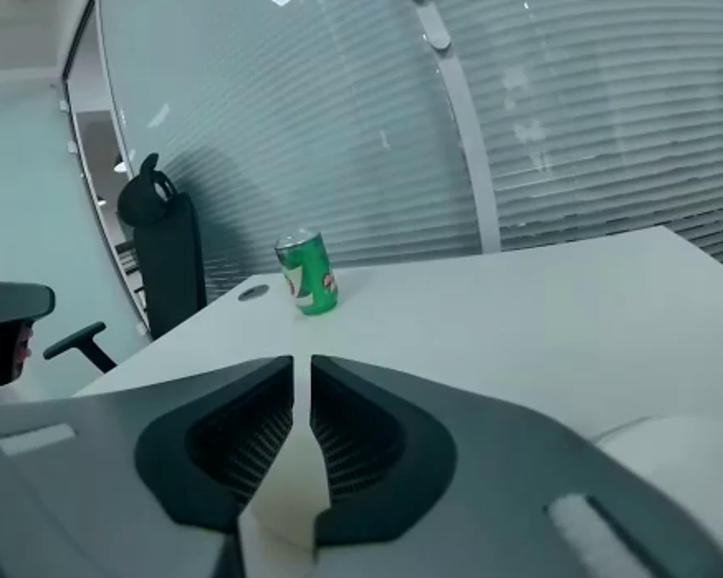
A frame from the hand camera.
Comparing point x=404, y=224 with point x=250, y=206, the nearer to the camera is point x=404, y=224.
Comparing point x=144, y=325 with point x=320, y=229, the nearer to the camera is point x=320, y=229.
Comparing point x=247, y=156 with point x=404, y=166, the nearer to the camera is point x=404, y=166.
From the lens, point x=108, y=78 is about forty-five centimetres away.
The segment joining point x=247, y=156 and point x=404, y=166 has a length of thirty-seven centimetres.
